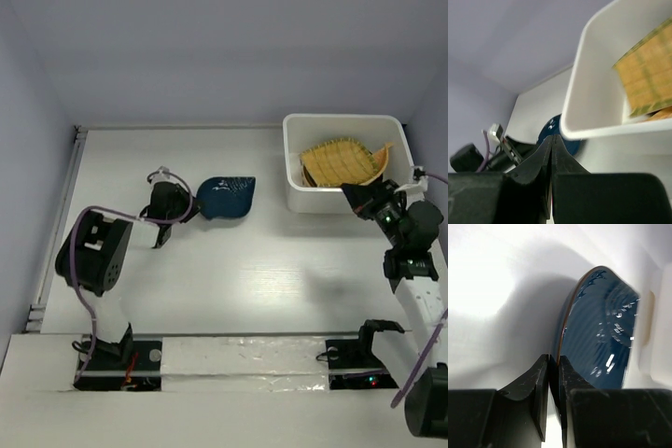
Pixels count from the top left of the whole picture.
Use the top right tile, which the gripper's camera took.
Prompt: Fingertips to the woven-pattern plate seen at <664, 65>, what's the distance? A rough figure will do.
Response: Straight-line range from the fingertips to the woven-pattern plate seen at <664, 65>: 9 inches.

